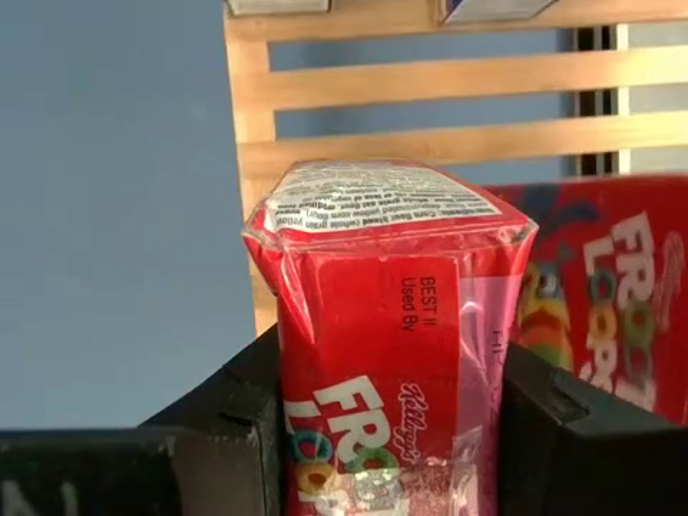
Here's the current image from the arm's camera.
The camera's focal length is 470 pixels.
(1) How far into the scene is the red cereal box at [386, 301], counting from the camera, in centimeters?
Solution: Depth: 6.7 cm.
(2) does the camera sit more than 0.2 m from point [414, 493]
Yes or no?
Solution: No
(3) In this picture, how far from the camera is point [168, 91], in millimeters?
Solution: I'd estimate 342 mm.
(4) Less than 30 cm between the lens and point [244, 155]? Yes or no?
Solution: Yes
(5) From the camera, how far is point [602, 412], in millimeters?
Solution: It's 61 mm away.
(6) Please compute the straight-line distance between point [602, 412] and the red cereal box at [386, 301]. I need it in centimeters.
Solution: The distance is about 3.2 cm.
